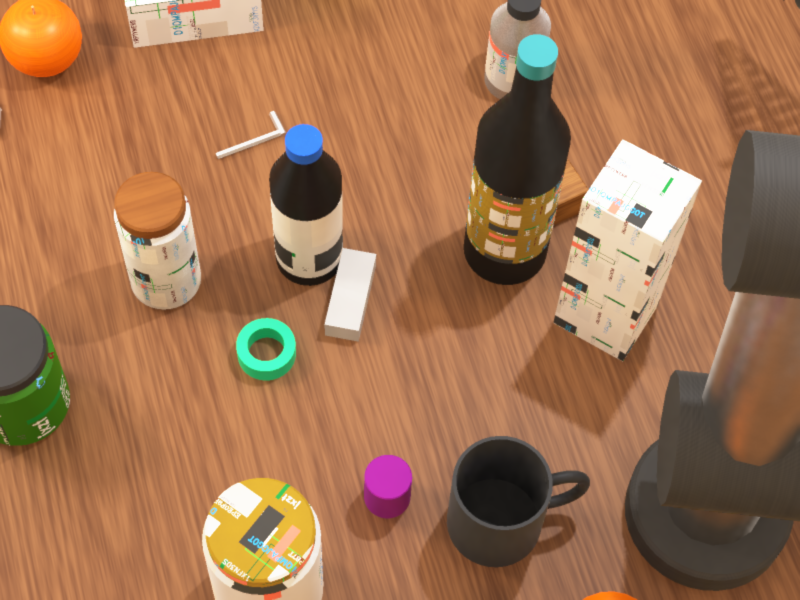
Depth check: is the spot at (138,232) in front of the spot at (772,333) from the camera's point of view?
nope
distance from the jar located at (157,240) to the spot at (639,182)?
0.39 metres
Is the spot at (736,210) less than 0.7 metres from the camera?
nope
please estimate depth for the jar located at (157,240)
1.36 metres
